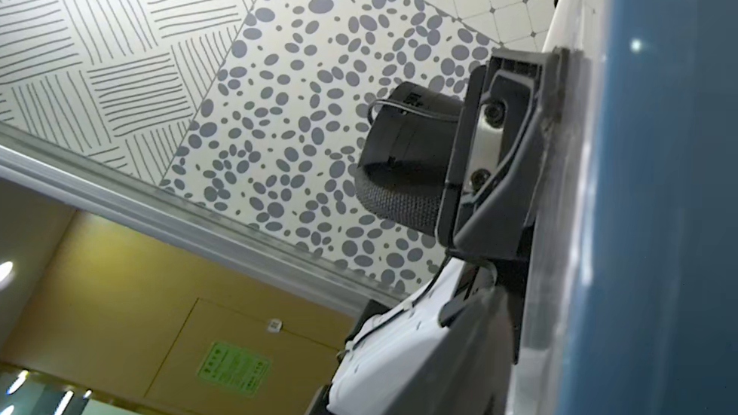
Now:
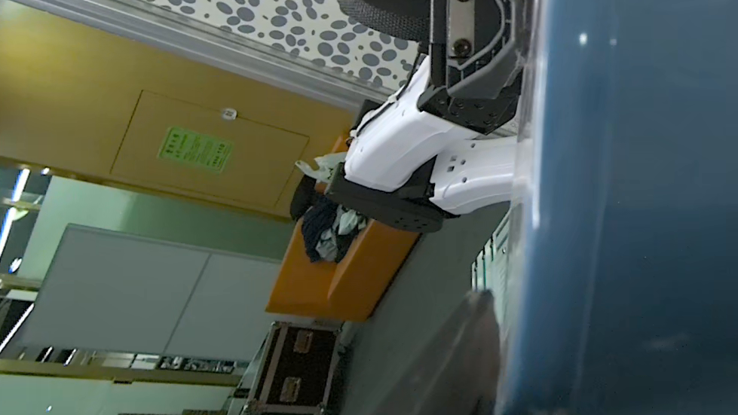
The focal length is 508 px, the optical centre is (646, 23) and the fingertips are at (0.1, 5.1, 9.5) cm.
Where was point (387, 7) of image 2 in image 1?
[404, 191]
